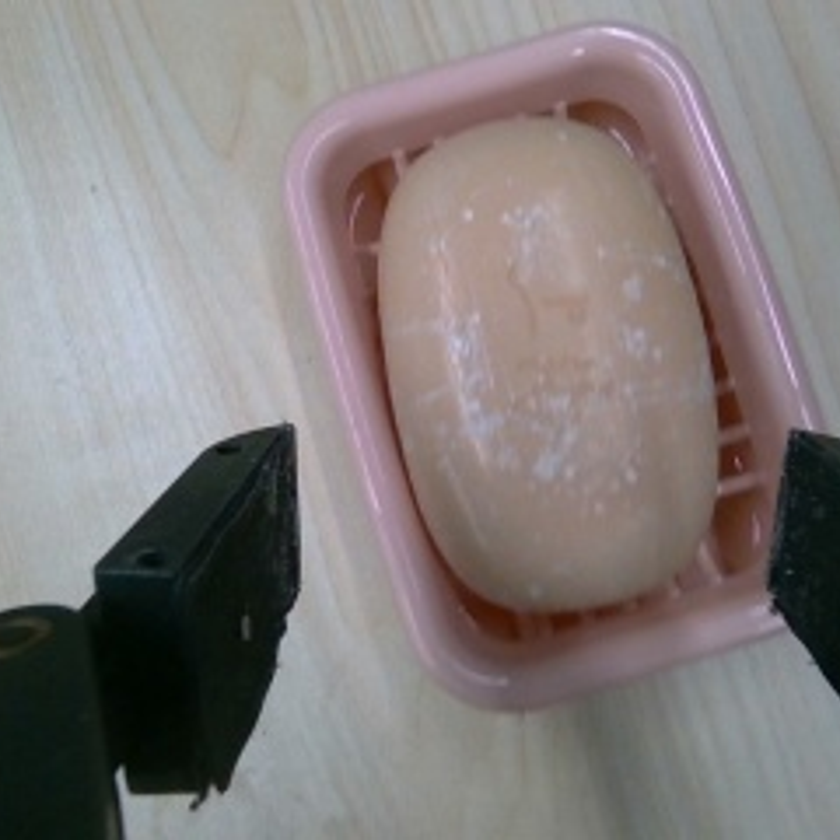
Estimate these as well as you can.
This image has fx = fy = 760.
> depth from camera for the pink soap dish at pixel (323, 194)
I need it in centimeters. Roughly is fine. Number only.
14
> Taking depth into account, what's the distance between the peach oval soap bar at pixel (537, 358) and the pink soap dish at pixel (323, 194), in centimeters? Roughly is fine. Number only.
5
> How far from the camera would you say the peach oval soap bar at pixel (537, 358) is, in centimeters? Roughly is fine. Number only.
13
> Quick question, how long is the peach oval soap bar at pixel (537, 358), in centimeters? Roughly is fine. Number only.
9
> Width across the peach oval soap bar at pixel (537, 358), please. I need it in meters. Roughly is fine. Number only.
0.06
